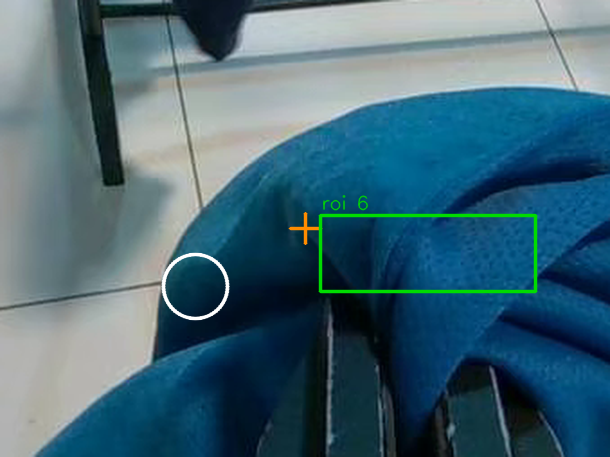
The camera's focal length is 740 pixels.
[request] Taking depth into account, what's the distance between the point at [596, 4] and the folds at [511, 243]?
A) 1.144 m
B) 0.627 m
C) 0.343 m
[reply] A
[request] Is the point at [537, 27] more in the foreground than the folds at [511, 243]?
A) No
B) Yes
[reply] A
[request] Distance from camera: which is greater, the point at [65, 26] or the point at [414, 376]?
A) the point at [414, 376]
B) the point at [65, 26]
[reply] B
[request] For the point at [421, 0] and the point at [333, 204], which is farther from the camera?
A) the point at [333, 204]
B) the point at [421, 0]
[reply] B
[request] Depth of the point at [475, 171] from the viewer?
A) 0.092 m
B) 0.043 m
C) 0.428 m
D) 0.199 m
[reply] A
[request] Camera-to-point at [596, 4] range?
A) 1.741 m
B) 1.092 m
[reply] B
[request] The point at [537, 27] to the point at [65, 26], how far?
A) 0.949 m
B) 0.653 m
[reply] B
